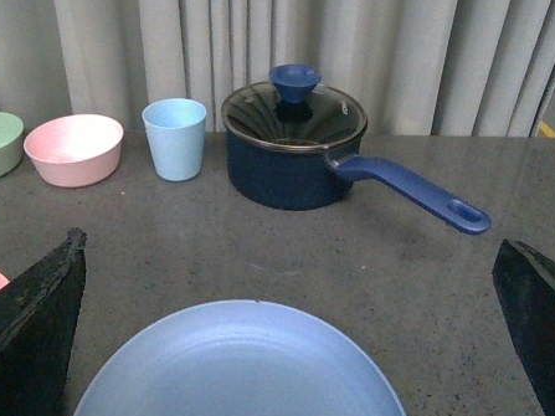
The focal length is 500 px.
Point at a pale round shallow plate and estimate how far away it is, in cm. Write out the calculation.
Position in the image: (229, 366)
Endpoints: (102, 367), (378, 367)
Size in pixels = 378 - 102 = 276 px
Real size: about 19.8 cm
Distance from the camera = focal length * real size / size in pixels = 500 * 19.8 / 276 = 35.9 cm
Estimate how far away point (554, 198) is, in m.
0.591
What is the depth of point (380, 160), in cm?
49.0
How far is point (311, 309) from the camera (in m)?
0.439
